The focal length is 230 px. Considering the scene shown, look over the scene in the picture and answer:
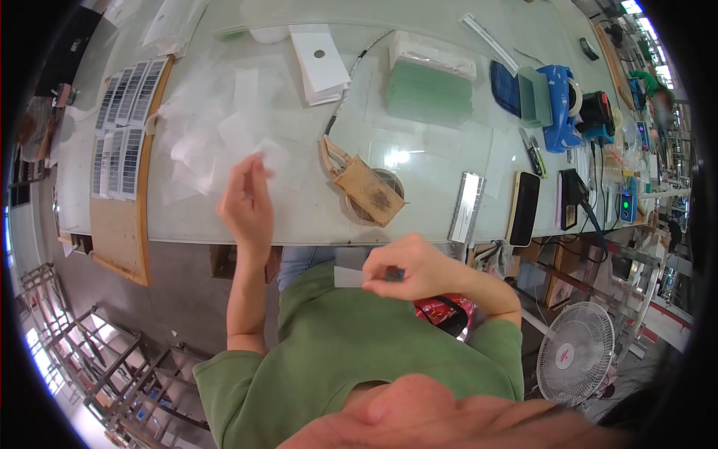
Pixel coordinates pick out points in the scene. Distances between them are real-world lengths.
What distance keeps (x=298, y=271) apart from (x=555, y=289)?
4.299 feet

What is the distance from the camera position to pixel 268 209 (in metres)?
0.27

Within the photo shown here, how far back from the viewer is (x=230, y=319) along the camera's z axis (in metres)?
0.31

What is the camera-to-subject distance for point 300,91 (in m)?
0.33

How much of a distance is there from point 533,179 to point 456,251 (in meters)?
0.61

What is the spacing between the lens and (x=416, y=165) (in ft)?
1.22

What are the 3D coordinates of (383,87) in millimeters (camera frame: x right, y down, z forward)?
(45, -222, 339)

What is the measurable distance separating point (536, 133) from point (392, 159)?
14.82 inches

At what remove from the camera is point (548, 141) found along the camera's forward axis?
0.38 m

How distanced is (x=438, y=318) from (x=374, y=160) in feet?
2.34

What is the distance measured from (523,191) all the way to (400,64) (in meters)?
0.34

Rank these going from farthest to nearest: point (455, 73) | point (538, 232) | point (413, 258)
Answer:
point (538, 232)
point (455, 73)
point (413, 258)

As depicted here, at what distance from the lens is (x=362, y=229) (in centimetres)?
38.0

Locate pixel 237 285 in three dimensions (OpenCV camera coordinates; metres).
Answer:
(-0.178, 0.097, 0.298)

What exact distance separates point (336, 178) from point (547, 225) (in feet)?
1.71

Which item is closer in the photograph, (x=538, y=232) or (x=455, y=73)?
(x=455, y=73)

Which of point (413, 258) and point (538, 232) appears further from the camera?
point (538, 232)

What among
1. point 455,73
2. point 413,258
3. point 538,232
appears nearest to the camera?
point 413,258

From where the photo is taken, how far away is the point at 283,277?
1.678 ft

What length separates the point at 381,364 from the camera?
0.785 ft

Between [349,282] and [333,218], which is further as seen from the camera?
[333,218]

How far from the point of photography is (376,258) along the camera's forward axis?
252mm

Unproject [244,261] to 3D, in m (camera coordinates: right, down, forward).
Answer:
(-0.149, 0.056, 0.277)
